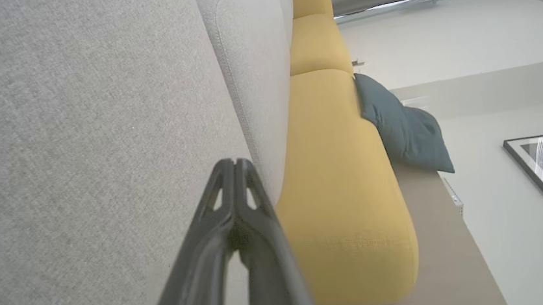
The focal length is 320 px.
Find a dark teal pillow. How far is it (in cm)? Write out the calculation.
Pixel: (404, 128)
Edge pixels: (373, 79), (434, 171)
Size in the image = sqrt((434 - 373)**2 + (171 - 79)**2) = 110 px
Real size ~ 46.2 cm
Distance from the camera = focal length * real size / size in the image = 320 * 46.2 / 110 = 134.4 cm
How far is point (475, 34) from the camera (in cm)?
221.7
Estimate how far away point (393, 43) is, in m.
2.513
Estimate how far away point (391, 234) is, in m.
0.769
